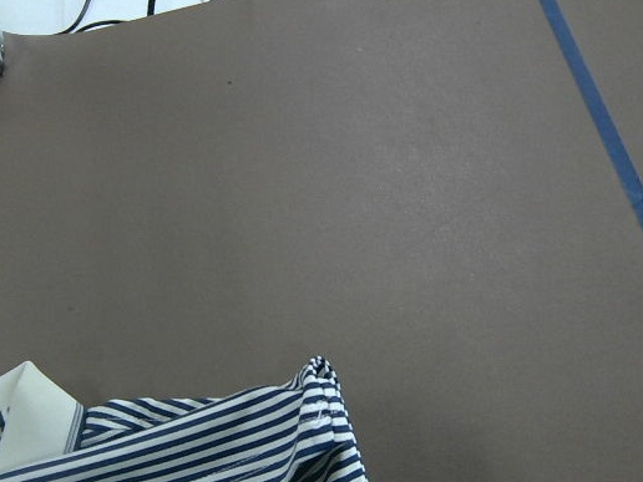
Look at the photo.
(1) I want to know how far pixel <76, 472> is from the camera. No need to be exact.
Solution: 27 cm.
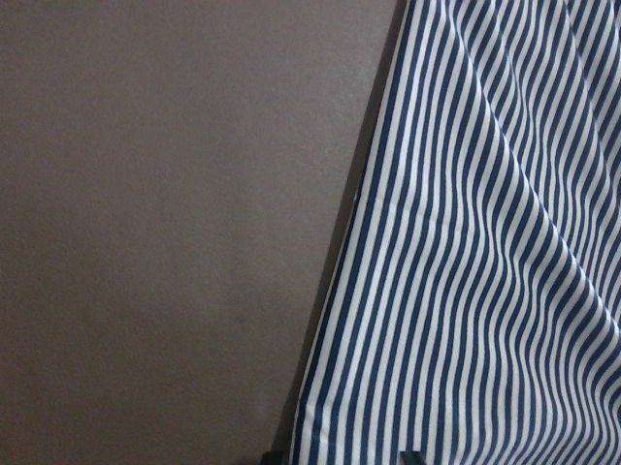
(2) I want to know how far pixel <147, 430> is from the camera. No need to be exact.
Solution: 14 cm.
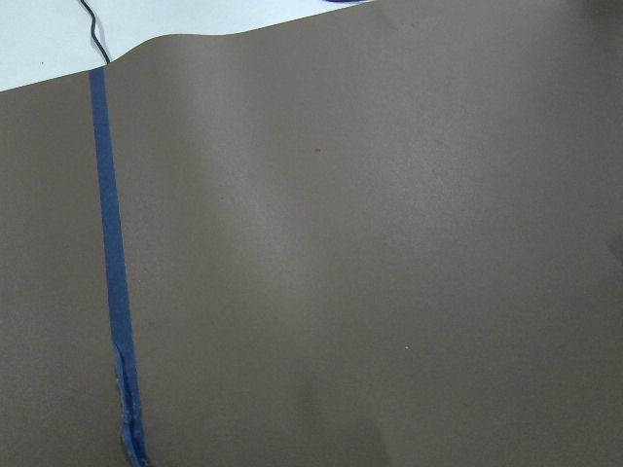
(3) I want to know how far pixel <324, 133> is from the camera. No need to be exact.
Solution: 27 cm.
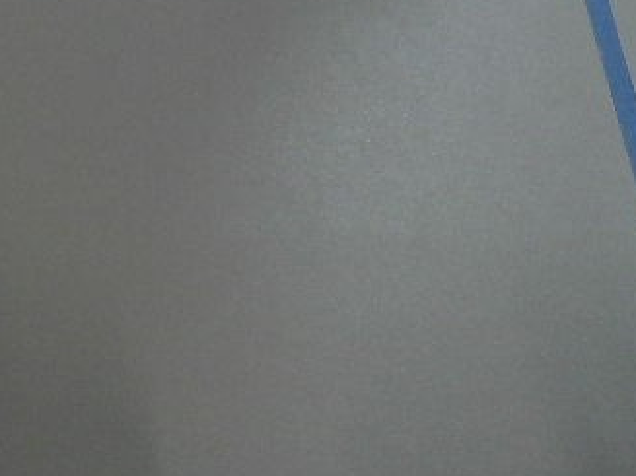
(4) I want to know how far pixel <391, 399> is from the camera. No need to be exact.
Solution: 28 cm.
